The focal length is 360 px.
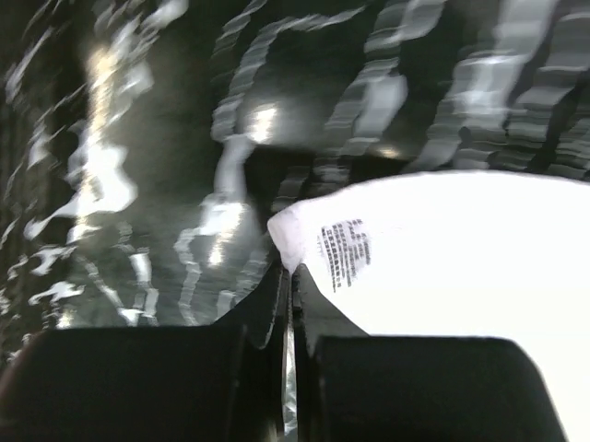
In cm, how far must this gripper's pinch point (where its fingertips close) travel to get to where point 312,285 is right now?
3.9

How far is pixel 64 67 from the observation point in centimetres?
13.2

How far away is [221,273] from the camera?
191 mm

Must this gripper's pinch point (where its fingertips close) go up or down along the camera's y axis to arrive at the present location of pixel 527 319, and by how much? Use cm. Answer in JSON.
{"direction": "down", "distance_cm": 3.5}

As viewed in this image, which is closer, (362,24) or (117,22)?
(117,22)

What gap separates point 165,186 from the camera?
162 millimetres

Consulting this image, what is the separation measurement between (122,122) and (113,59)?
24 millimetres

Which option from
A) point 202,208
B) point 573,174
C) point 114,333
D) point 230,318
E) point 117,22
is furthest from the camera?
point 573,174

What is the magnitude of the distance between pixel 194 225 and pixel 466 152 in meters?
0.149

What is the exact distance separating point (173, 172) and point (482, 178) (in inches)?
5.56

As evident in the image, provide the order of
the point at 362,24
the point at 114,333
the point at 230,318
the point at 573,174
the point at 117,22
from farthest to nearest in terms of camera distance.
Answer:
the point at 573,174
the point at 362,24
the point at 117,22
the point at 230,318
the point at 114,333

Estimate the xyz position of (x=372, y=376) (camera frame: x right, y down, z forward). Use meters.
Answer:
(0.007, 0.013, 0.031)

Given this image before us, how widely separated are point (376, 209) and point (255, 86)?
7.7 cm

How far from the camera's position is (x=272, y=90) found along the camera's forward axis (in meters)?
0.154

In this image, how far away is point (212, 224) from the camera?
17.6 centimetres

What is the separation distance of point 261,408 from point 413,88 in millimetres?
159

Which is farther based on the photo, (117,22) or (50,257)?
(50,257)

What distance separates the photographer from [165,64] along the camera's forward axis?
0.140m

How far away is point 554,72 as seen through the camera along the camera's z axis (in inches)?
7.30

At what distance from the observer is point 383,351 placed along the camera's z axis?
0.107ft

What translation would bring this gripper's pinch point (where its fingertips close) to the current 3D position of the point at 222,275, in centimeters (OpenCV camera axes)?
(-3.7, 0.8, 4.3)

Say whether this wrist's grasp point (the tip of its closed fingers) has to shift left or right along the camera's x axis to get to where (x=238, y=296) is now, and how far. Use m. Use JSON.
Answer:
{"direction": "left", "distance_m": 0.031}

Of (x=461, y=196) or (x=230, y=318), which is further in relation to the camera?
(x=461, y=196)

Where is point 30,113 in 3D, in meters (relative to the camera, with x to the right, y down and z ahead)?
(-0.101, -0.042, 0.136)

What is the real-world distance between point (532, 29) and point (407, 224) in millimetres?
112

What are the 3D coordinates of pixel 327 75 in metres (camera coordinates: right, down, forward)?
(0.014, -0.066, 0.157)

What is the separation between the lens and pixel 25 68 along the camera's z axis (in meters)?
0.129
